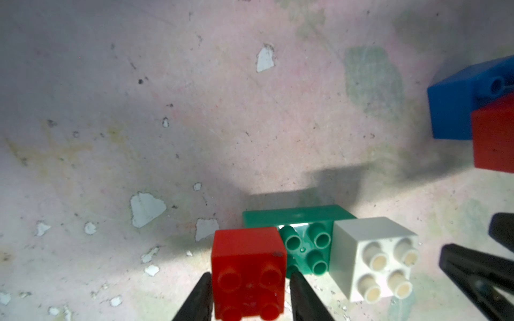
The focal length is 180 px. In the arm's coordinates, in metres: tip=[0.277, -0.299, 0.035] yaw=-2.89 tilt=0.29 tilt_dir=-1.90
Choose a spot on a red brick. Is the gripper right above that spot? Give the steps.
Red brick: pixel (249, 275)
Going straight down, the gripper lands at: (251, 273)
Error right in the image ≈ -0.003 m
Error up in the image ≈ 0.015 m
Image right, in the arm's axes = (cos(yaw), sin(yaw)) = (cos(-2.89), sin(-2.89)) = (-0.969, -0.249)
Image up, in the arm's axes = (-sin(yaw), cos(yaw)) = (0.249, -0.969)
Move = error right * image right + error up * image up = -0.003 * (-0.969, -0.249) + 0.015 * (0.249, -0.969) = (0.007, -0.014) m
Target = tip + move = (0.277, -0.299) + (0.007, -0.014) = (0.284, -0.313) m
Distance to move = sqrt(0.007^2 + (-0.014)^2) = 0.016 m
Lined up (within 0.02 m)? 0.016 < 0.02, so yes
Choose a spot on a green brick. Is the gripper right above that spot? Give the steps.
Green brick: pixel (303, 241)
Going straight down, the gripper lands at: (251, 273)
Error right in the image ≈ 0.028 m
Error up in the image ≈ 0.015 m
Image right, in the arm's axes = (cos(yaw), sin(yaw)) = (cos(-2.89), sin(-2.89)) = (-0.969, -0.249)
Image up, in the arm's axes = (-sin(yaw), cos(yaw)) = (0.249, -0.969)
Move = error right * image right + error up * image up = 0.028 * (-0.969, -0.249) + 0.015 * (0.249, -0.969) = (-0.023, -0.022) m
Target = tip + move = (0.277, -0.299) + (-0.023, -0.022) = (0.254, -0.321) m
Distance to move = sqrt((-0.023)^2 + (-0.022)^2) = 0.032 m
Lined up (within 0.02 m)? 0.032 >= 0.02, so no
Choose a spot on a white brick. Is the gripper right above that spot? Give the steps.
White brick: pixel (375, 258)
Going straight down, the gripper lands at: (251, 273)
Error right in the image ≈ 0.053 m
Error up in the image ≈ 0.017 m
Image right, in the arm's axes = (cos(yaw), sin(yaw)) = (cos(-2.89), sin(-2.89)) = (-0.969, -0.249)
Image up, in the arm's axes = (-sin(yaw), cos(yaw)) = (0.249, -0.969)
Move = error right * image right + error up * image up = 0.053 * (-0.969, -0.249) + 0.017 * (0.249, -0.969) = (-0.047, -0.030) m
Target = tip + move = (0.277, -0.299) + (-0.047, -0.030) = (0.230, -0.329) m
Distance to move = sqrt((-0.047)^2 + (-0.030)^2) = 0.056 m
Lined up (within 0.02 m)? 0.056 >= 0.02, so no
